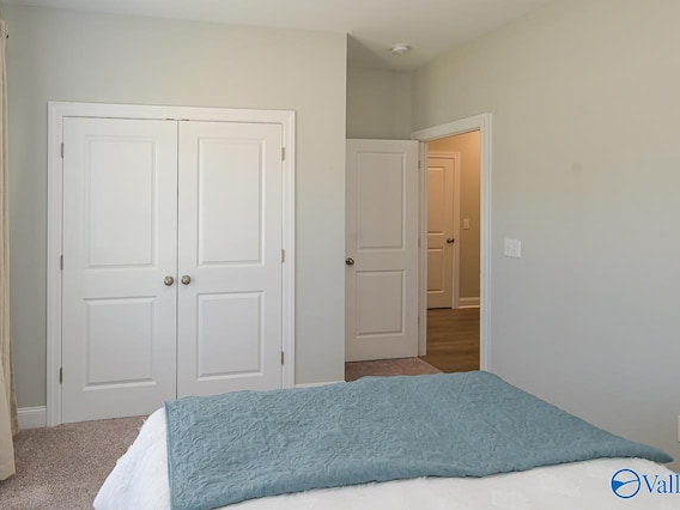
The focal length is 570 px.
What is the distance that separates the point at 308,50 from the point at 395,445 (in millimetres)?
2946

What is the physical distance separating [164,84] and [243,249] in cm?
116

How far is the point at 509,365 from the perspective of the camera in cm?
378

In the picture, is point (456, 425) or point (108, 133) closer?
point (456, 425)

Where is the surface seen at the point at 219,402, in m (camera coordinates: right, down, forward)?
(-0.42, 0.52, 2.00)

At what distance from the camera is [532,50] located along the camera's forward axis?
3.47 m

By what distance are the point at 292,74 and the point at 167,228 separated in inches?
51.8

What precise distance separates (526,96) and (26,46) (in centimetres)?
301

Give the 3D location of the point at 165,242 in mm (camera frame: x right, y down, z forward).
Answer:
(-1112, -80, 3659)

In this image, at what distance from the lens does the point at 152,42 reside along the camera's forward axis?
11.8 feet

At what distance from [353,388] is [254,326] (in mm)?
1797

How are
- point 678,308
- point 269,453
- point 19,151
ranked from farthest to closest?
point 19,151 > point 678,308 > point 269,453

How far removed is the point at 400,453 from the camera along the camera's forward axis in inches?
63.9

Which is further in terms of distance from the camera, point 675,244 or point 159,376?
point 159,376

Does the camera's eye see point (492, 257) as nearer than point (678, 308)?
No

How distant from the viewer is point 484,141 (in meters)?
3.93

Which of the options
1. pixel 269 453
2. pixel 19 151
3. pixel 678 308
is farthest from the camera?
pixel 19 151

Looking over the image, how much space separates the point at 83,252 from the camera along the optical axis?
3534 mm

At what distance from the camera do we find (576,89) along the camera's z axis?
10.3 ft

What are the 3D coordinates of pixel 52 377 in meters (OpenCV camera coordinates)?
(-1.76, 0.75, 3.52)

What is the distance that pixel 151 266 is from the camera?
3.65 meters

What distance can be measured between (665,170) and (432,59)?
8.04ft

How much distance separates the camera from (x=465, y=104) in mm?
4205
